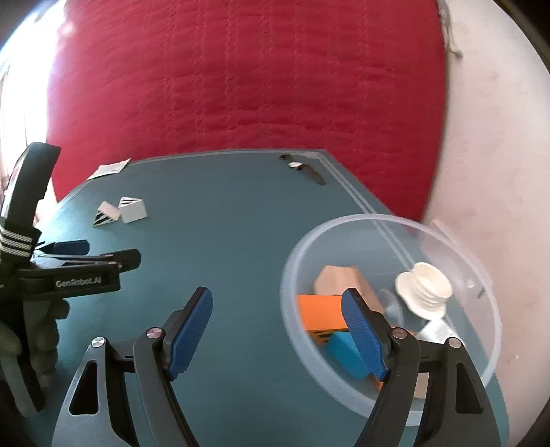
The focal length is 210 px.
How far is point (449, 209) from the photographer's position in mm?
623

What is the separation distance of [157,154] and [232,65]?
1.196 feet

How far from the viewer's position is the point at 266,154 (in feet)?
1.785

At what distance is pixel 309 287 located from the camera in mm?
179

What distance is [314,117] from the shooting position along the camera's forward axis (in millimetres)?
562

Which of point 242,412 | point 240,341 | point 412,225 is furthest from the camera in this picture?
point 412,225

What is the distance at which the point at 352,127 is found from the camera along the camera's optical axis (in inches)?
22.72

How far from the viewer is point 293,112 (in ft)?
1.816

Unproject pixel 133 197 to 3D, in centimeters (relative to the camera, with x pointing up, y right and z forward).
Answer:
(7.2, -28.0, 34.6)

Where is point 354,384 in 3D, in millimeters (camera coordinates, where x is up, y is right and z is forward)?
(-109, 56, 116)

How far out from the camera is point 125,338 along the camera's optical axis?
0.132 metres

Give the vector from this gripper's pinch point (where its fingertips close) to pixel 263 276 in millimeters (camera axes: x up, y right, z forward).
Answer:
(-5, -14, 75)

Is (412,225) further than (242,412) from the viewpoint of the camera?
Yes

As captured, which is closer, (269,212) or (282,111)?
(269,212)

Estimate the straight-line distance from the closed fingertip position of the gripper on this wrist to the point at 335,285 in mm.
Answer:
58

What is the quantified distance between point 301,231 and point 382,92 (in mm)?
594

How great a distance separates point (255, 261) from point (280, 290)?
4.5 cm

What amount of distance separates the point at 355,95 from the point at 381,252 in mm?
542

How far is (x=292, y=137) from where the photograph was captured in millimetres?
596

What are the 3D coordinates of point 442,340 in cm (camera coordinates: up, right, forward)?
(-8.4, 13.1, 11.2)

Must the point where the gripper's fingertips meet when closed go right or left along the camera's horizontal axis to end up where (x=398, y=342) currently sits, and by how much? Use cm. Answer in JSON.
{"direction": "right", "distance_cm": 4.5}

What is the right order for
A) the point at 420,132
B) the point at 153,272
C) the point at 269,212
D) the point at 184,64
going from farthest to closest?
the point at 420,132, the point at 184,64, the point at 269,212, the point at 153,272

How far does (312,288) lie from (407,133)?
2.331 ft

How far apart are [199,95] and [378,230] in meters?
0.598

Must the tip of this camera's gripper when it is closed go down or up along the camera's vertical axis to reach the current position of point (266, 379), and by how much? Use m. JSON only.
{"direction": "down", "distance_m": 0.065}

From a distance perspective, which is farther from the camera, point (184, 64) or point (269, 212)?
point (184, 64)

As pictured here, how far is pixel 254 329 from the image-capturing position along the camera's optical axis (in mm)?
156
